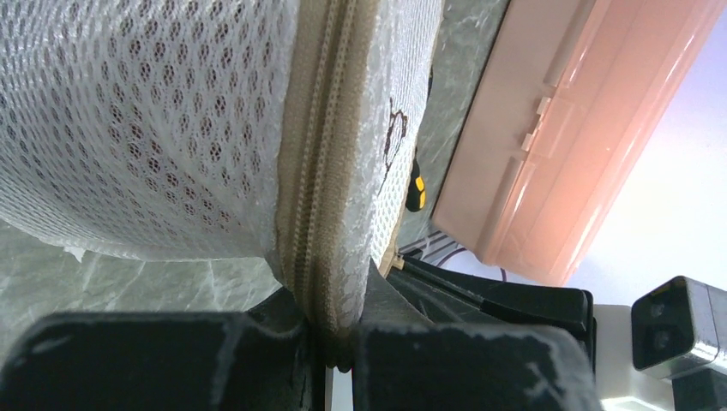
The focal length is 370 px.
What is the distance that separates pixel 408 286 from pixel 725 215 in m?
0.581

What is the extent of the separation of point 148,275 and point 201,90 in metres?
0.208

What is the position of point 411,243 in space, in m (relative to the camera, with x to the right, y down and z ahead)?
(0.076, 0.056, 0.580)

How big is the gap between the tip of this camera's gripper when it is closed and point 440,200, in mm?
443

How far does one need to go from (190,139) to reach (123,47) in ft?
0.080

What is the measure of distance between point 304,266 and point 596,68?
47.3cm

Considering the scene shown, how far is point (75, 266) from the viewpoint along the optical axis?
0.680ft

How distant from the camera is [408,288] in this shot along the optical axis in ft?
0.675

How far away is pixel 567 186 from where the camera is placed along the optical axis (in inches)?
18.00

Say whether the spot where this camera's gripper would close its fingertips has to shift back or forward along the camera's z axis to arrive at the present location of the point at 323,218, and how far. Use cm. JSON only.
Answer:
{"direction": "back", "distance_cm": 7.7}

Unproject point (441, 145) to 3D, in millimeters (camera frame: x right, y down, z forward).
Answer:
(110, -87, 512)

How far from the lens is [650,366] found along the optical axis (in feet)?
0.582

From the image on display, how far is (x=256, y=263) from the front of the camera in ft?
1.068

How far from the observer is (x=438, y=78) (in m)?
0.425

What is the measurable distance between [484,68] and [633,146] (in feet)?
0.683

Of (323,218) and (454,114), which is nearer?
(323,218)

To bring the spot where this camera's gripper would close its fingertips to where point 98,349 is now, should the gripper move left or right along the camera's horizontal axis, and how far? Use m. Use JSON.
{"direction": "left", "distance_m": 0.017}

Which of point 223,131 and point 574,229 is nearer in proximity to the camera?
point 223,131

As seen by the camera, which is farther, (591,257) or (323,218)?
(591,257)

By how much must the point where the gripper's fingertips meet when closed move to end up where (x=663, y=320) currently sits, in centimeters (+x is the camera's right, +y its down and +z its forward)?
(15.4, 3.8, 3.0)

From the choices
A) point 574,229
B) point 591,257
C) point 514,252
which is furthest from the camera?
point 591,257

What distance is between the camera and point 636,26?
39.2cm

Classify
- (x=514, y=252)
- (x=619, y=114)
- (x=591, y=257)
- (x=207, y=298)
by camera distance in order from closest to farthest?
(x=207, y=298) < (x=619, y=114) < (x=514, y=252) < (x=591, y=257)

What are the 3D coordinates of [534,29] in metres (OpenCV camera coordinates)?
(0.212, -0.220, 0.453)

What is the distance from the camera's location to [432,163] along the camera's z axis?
0.515 metres

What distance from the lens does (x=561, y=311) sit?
20.1 centimetres

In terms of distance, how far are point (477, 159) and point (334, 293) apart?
479mm
